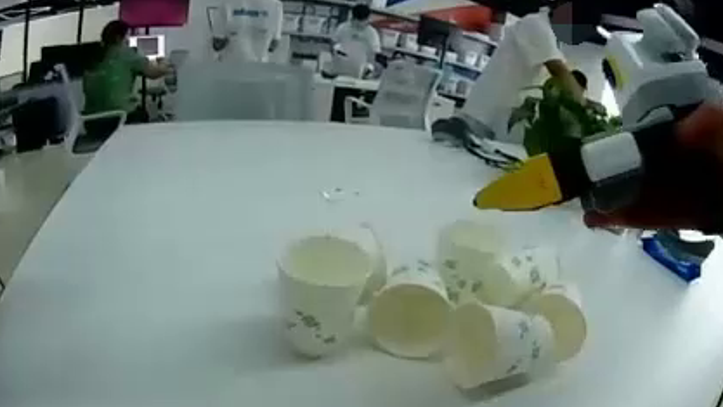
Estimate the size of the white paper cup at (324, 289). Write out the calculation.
Physical span ~ 9.8 cm
Opposite edges: (324, 236), (324, 354)
Apparent span = 354 - 236 = 118 px
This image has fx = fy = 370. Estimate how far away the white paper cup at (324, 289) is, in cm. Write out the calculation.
Distance = focal length * physical span / apparent span = 370 * 9.8 / 118 = 30.7 cm
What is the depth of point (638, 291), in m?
0.494
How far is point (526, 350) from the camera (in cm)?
27.4
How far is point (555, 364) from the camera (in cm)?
32.8
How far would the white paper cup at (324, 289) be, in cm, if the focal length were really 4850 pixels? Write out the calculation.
Distance = focal length * physical span / apparent span = 4850 * 9.8 / 118 = 402.8 cm
